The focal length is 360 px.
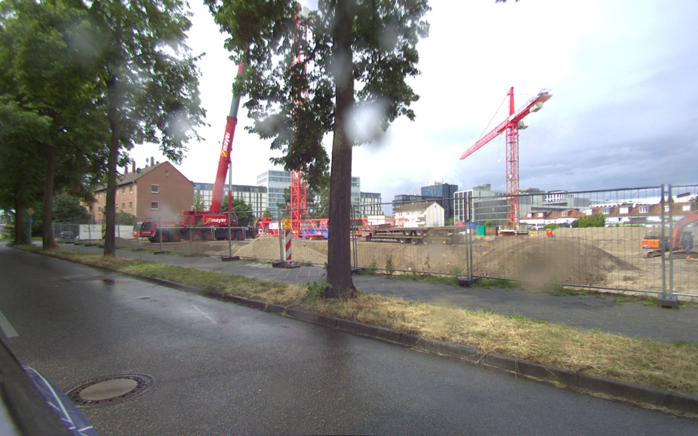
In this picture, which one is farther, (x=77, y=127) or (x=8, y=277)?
(x=77, y=127)

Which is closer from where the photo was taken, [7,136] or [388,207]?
[388,207]

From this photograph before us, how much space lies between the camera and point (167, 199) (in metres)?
62.4

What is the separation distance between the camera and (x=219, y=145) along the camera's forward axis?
2040 inches

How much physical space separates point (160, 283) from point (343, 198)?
21.5ft

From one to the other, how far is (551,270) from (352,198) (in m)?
24.9

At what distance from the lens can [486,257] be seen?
30932mm

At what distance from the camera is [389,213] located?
9656mm

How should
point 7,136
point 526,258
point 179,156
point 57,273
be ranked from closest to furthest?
point 57,273, point 179,156, point 7,136, point 526,258

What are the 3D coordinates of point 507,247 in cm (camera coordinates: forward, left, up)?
(3042, -1375, -248)

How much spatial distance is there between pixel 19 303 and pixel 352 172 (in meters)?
7.05

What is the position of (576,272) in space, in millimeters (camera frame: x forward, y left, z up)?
(25943, -16654, -3868)

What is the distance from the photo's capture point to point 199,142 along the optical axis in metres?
18.0

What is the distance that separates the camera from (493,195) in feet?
26.0

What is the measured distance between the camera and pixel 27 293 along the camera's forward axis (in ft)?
27.8

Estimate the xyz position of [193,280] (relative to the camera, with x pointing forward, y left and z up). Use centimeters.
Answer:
(968, 399, -166)

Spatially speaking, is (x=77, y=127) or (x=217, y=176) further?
(x=217, y=176)

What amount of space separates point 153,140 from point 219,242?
99.8 ft

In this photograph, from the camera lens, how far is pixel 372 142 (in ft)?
27.3

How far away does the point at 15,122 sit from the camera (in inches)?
771

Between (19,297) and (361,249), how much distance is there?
33854 mm

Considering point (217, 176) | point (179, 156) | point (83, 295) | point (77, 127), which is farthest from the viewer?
point (217, 176)

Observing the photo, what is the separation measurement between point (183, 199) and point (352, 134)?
64492mm
